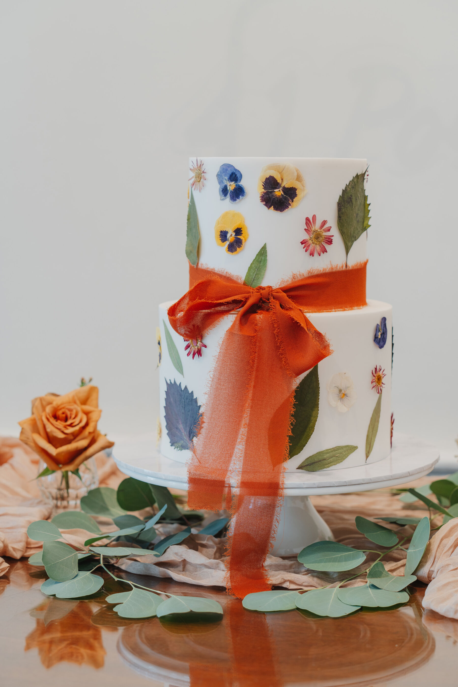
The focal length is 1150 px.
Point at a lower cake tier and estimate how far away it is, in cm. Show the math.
Pixel: (320, 397)
Endpoints: (159, 389), (390, 391)
Apparent size = √((390 − 159)² + (391 − 389)²) = 231 px
Actual size ≈ 19.3 cm
Depth = focal length × actual size / apparent size = 1150 × 19.3 / 231 = 96.1 cm
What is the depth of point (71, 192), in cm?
146.1
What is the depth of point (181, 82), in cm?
139.9
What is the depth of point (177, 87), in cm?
140.1
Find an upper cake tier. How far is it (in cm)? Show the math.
Pixel: (280, 212)
Endpoints: (196, 211), (368, 215)
Apparent size = √((368 − 196)² + (215 − 211)²) = 172 px
Actual size ≈ 14.2 cm
Depth = focal length × actual size / apparent size = 1150 × 14.2 / 172 = 94.9 cm
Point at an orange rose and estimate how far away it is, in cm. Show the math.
Pixel: (65, 428)
Endpoints: (33, 450), (97, 405)
Apparent size = √((97 − 33)² + (450 − 405)²) = 78 px
Actual size ≈ 7.6 cm
Depth = focal length × actual size / apparent size = 1150 × 7.6 / 78 = 112.1 cm
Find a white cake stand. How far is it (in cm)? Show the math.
Pixel: (295, 485)
Endpoints: (122, 471), (426, 474)
Apparent size = √((426 − 122)² + (474 − 471)²) = 304 px
Actual size ≈ 26.0 cm
Depth = focal length × actual size / apparent size = 1150 × 26.0 / 304 = 98.4 cm
